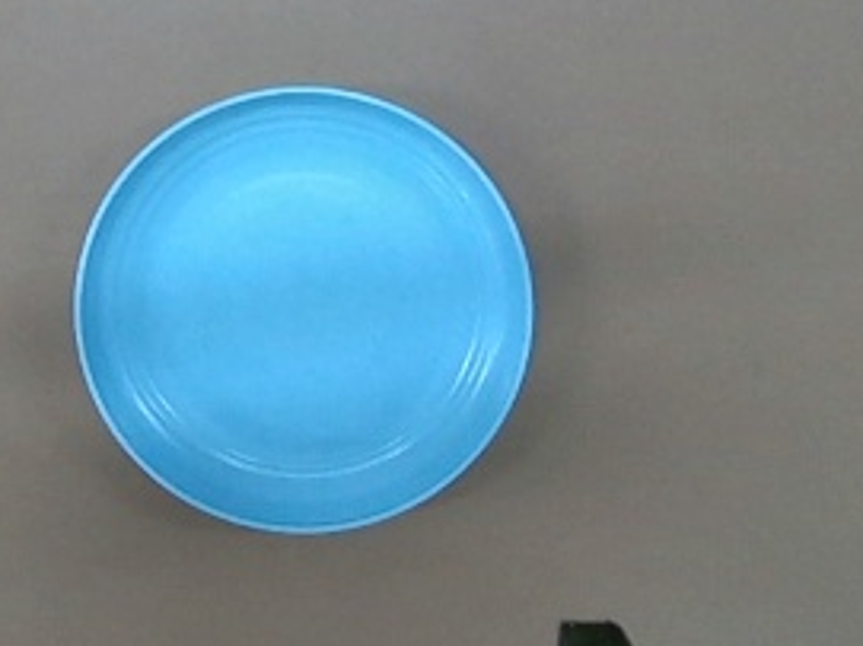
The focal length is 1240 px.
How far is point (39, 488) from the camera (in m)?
0.570
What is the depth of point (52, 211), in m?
0.553
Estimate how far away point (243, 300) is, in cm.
55.2
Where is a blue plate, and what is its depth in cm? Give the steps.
Position in the image: (304, 297)
Edges: (78, 308), (530, 308)
Size in the image = 530 - 78 = 452 px
Physical size ≈ 19.6 cm
Depth = focal length · physical size / size in the image = 1240 · 19.6 / 452 = 53.8 cm
